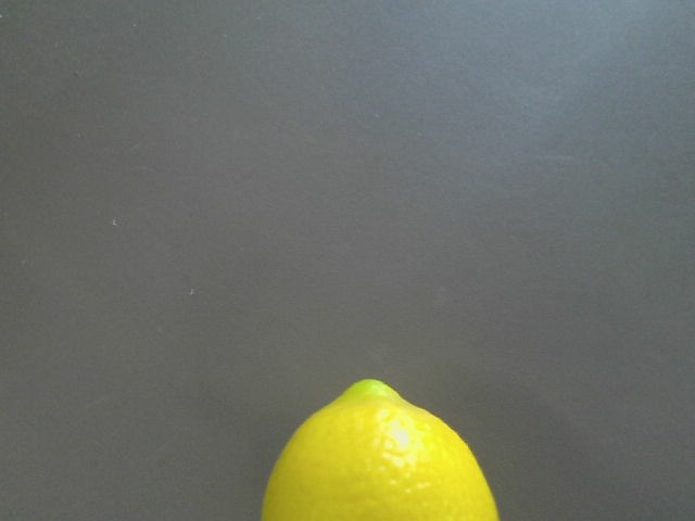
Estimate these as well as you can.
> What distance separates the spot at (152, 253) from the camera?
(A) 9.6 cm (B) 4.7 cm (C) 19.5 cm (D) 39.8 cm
C
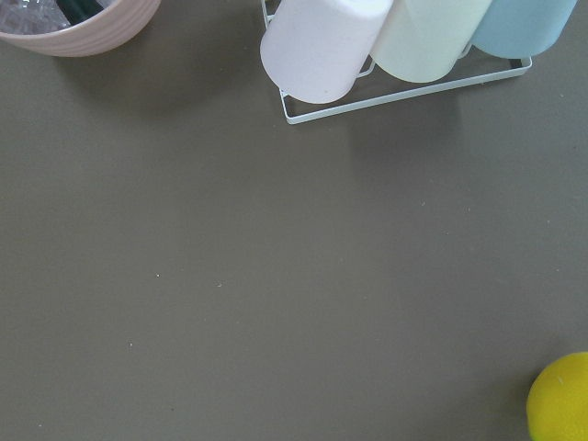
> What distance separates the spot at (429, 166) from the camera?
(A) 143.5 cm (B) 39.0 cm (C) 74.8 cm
B
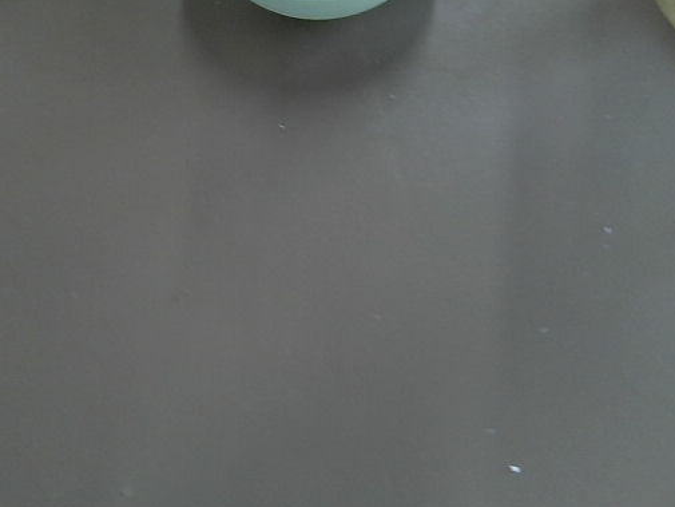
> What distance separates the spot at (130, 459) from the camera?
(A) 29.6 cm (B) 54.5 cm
A
